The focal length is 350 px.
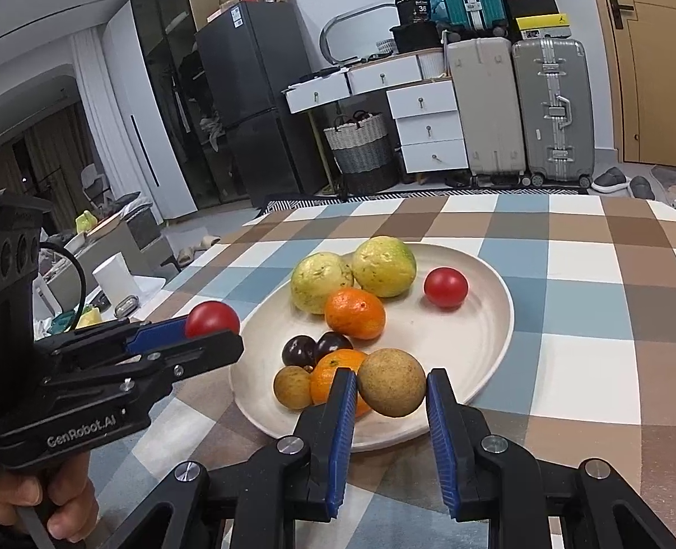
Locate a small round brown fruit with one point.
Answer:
(392, 384)

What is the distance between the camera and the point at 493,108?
1.361 metres

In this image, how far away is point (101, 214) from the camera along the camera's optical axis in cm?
142.3

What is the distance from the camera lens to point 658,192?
3.429 feet

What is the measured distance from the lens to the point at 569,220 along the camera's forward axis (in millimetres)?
295

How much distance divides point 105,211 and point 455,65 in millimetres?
1869

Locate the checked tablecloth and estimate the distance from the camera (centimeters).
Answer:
(598, 301), 19.4 centimeters

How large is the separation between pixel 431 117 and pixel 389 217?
1.391m

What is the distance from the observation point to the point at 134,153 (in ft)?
9.733

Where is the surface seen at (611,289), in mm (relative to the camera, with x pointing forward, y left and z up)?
(197, -203, -8)

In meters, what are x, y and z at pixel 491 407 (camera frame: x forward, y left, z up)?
(0.164, -0.082, -0.073)

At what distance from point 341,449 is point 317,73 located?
207.0 centimetres

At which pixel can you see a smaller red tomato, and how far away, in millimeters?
[445, 287], 228 millimeters

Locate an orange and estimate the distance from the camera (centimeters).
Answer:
(354,313), 21.8 centimeters

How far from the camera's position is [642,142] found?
4.316 feet

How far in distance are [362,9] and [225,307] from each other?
2246 millimetres

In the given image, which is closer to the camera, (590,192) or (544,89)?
(544,89)

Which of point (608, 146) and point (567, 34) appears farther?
point (608, 146)

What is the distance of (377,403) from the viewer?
0.369ft

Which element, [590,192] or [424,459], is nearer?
[424,459]

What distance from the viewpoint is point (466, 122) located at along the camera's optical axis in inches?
58.10
